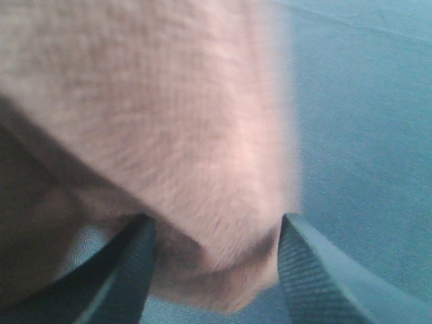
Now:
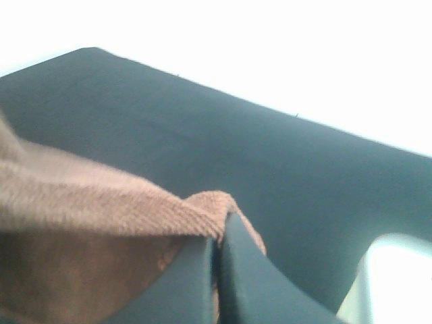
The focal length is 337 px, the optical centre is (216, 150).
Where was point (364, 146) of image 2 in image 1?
out of view
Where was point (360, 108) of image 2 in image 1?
out of view
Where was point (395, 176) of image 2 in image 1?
out of view
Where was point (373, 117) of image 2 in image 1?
out of view
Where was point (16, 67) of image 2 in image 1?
out of view
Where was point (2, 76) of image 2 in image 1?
out of view
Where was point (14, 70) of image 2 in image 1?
out of view
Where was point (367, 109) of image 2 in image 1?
out of view
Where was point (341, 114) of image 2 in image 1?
out of view
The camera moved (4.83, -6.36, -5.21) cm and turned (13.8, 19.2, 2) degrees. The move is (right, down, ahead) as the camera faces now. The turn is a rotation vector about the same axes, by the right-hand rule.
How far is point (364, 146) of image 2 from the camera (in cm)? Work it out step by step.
Match in image 1: out of view, so can't triangulate
Estimated depth ≈ 83.7 cm
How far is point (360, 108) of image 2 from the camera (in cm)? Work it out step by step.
Match in image 1: out of view, so can't triangulate
Estimated depth ≈ 86.3 cm
